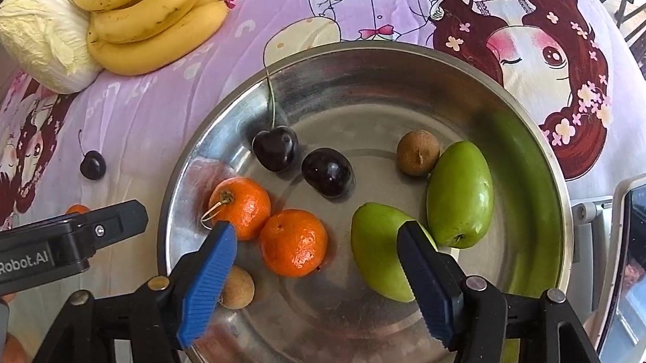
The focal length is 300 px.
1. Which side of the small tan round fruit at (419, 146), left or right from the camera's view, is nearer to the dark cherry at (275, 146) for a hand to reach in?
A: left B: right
A
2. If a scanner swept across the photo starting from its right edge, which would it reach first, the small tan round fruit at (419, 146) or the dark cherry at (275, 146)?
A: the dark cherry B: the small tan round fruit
B
